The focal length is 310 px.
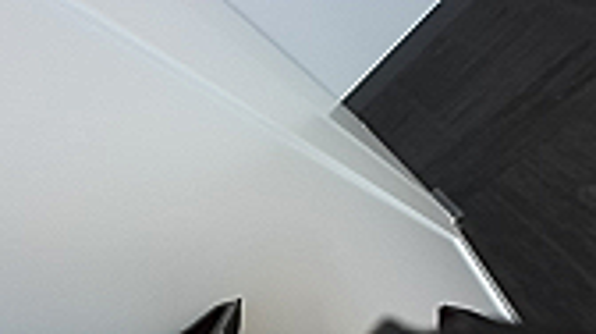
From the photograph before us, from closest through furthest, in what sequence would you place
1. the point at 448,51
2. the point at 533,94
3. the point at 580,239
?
the point at 580,239
the point at 533,94
the point at 448,51

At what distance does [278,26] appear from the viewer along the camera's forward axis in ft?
3.227

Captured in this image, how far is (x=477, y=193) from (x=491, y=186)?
0.038 metres

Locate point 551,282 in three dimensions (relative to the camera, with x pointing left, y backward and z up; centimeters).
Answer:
(-58.2, -68.2, -25.0)

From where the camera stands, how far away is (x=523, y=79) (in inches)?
33.79

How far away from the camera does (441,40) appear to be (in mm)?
1070

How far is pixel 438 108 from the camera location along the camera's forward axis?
3.261ft

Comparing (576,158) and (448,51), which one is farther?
(448,51)

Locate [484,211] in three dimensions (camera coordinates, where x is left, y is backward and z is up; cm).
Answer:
(-51.2, -81.0, -10.9)

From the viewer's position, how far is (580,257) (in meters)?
0.666

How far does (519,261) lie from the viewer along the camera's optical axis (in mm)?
728

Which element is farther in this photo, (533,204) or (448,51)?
(448,51)

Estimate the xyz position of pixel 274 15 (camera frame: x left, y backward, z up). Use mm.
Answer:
(45, -965, 480)

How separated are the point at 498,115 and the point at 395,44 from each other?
43.0cm

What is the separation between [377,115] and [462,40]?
35.7cm

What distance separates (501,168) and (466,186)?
0.096 metres

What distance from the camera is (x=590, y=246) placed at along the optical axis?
660mm

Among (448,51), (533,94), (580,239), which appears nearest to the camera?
(580,239)

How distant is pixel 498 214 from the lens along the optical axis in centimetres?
78.7

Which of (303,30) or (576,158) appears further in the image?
(303,30)

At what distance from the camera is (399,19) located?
1.052 metres

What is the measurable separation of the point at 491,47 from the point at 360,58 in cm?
40.0

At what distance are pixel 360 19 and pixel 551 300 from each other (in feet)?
3.018
